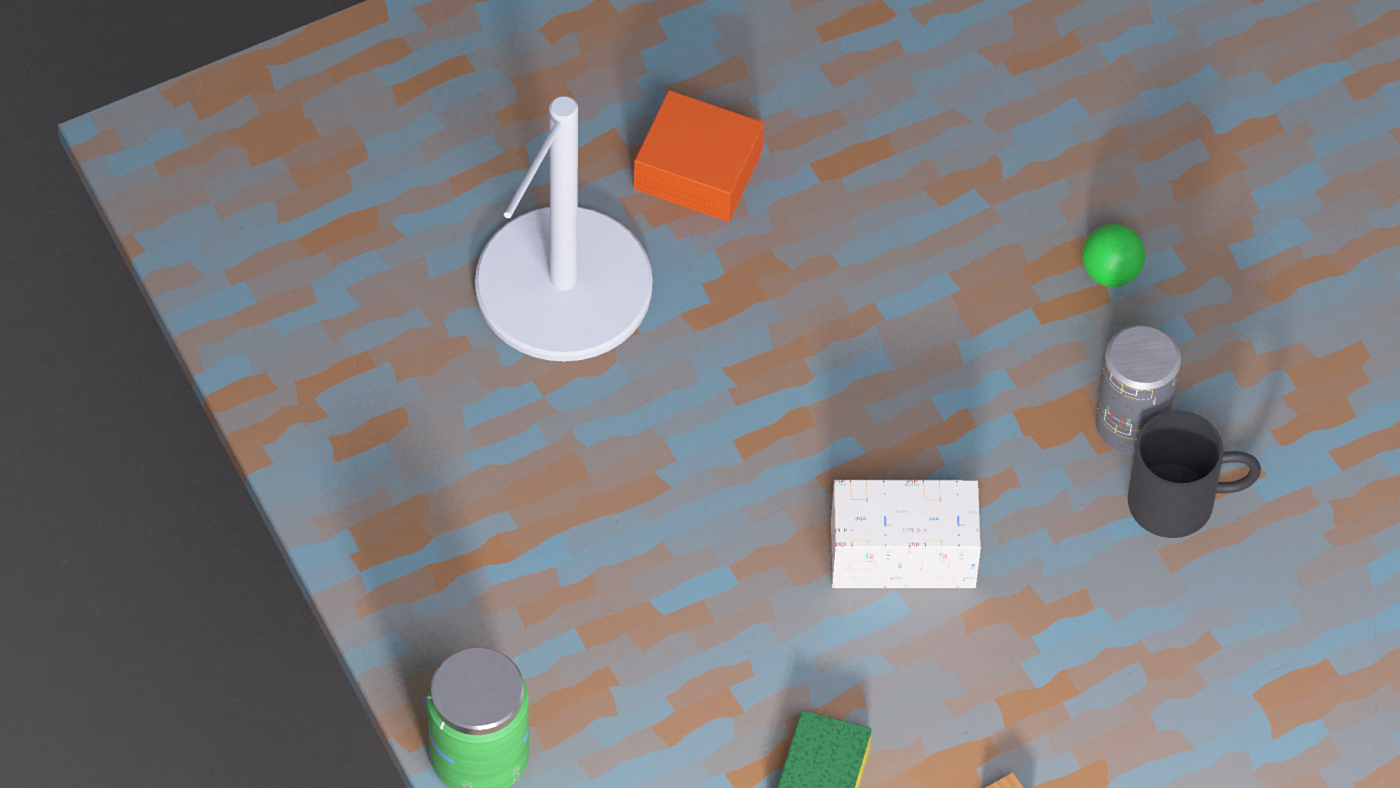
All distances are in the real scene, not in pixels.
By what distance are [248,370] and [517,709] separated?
488mm

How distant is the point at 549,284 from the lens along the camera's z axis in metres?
5.322

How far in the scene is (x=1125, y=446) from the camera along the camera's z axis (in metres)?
5.244

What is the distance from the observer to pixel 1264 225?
5.385 m

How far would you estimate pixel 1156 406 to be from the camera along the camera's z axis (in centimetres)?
518.7

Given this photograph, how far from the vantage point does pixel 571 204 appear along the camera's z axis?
5.199 metres

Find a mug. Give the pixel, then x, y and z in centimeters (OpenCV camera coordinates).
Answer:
(1181, 473), at (42.7, 7.0, 524.6)

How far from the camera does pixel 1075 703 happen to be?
16.836ft

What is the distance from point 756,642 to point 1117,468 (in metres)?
0.367

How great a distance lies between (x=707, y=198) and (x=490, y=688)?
1.943ft

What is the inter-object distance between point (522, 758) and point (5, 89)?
5.616 feet

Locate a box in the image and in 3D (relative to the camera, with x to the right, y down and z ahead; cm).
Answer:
(905,533), at (17.8, 12.1, 512.9)

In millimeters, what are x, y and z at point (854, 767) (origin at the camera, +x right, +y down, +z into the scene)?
(132, 319, 5055)

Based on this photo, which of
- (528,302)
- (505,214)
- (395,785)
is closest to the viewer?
(505,214)

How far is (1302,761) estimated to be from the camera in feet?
16.756

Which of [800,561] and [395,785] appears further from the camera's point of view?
[395,785]

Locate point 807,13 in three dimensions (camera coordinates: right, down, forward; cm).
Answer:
(10.0, -35.3, 549.3)

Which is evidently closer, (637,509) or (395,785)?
(637,509)

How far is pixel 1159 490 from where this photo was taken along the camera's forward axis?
5153mm
